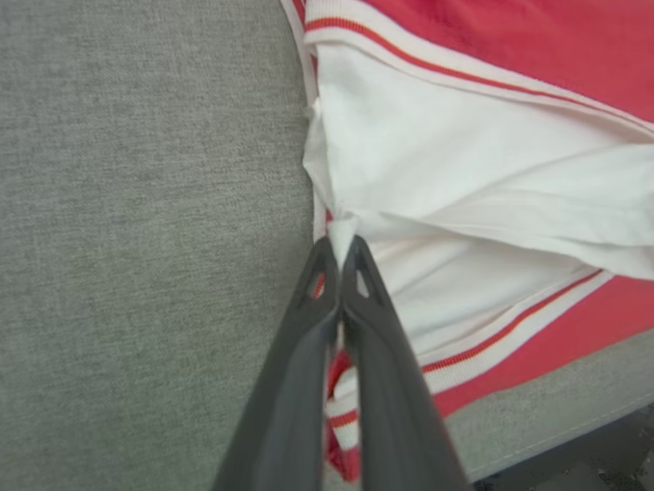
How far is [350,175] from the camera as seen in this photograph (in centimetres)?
13.5

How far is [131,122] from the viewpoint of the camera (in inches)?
5.06

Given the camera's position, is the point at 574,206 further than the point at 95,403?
Yes

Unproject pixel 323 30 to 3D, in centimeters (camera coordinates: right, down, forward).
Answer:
(-0.1, -7.6, 13.3)

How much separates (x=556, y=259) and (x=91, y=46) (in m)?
0.188

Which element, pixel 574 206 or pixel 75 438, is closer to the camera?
pixel 75 438

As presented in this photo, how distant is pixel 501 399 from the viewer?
0.170 m

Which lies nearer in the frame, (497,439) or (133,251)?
(133,251)

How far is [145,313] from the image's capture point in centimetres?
12.9

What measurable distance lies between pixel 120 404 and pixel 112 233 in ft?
0.181

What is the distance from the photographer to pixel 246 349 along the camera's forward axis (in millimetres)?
137

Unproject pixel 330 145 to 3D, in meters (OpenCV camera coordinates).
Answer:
(0.001, -0.035, 0.134)

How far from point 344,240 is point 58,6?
0.418 ft

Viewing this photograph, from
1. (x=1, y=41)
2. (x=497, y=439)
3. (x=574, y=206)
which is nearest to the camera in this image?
(x=1, y=41)

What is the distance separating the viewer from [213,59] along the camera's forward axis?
13.6cm

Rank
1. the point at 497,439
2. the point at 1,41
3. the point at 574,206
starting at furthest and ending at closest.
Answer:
1. the point at 497,439
2. the point at 574,206
3. the point at 1,41

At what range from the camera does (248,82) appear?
139 mm

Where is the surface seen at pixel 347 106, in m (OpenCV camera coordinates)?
(0.007, -0.050, 0.138)

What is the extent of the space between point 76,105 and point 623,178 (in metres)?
0.207

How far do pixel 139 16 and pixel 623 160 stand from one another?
0.196m

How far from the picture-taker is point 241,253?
0.136m

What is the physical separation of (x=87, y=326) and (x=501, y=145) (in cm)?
16.0

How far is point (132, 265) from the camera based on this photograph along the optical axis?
12.8 cm
